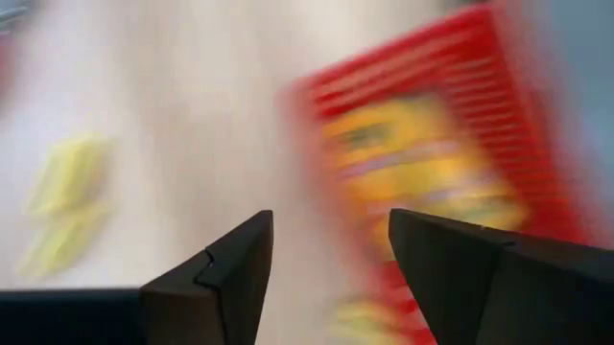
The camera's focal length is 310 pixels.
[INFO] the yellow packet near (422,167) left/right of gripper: right
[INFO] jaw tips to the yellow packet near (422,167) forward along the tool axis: 3.2 inches
